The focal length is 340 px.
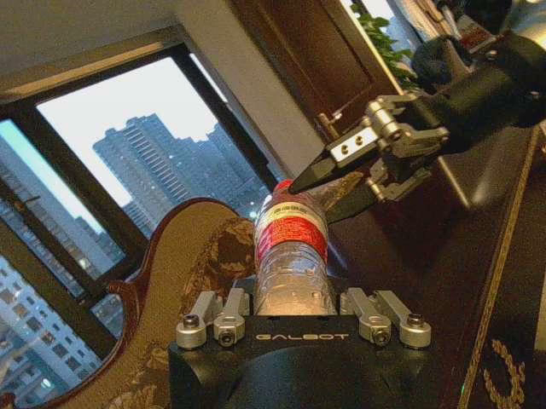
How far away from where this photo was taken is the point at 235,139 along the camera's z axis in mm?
2754

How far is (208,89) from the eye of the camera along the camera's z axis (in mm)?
2697
